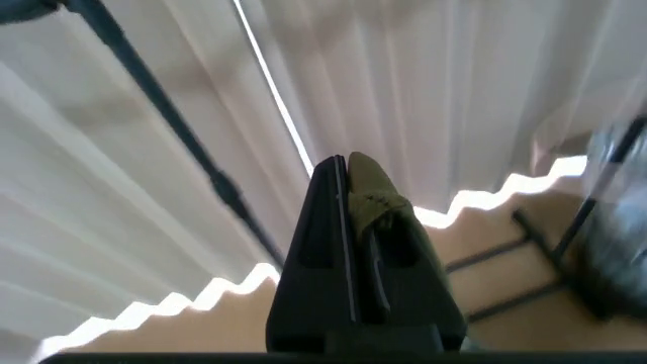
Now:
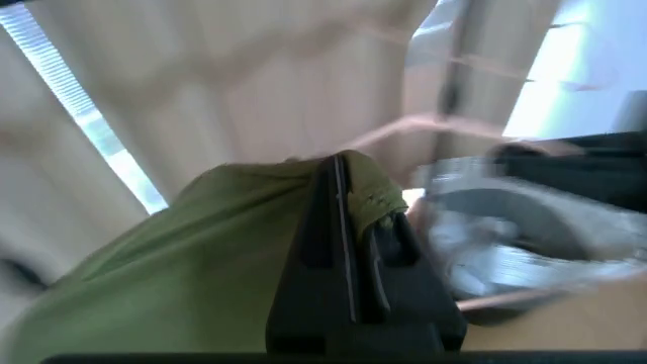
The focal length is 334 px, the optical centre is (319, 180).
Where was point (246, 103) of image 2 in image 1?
[408, 44]
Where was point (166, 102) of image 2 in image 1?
[334, 40]
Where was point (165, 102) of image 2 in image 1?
[333, 40]
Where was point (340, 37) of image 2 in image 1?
out of view
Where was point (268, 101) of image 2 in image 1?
[433, 42]
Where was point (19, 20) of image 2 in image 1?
out of view
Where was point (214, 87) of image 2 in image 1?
[380, 25]
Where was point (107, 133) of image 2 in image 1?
[280, 71]
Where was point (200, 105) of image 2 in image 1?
[365, 44]
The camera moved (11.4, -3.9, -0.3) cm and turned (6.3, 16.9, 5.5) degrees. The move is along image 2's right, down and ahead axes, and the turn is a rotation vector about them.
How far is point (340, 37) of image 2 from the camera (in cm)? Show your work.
Same point in image 1: out of view, so can't triangulate
Estimated depth ≈ 75.2 cm
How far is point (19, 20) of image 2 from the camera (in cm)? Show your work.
Same point in image 1: out of view, so can't triangulate
Estimated depth ≈ 45.7 cm
